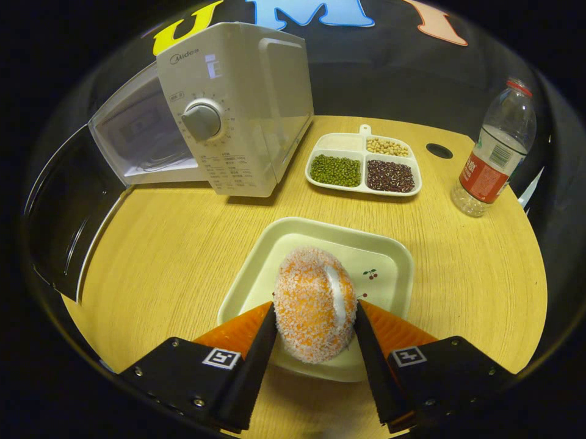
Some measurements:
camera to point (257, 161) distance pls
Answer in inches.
7.2

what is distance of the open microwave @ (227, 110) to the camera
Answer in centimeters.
13.1

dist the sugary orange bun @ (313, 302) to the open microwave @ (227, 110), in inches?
7.0

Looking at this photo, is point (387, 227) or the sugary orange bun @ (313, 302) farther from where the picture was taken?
point (387, 227)

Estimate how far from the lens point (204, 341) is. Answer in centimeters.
8.2

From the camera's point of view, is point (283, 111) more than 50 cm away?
no

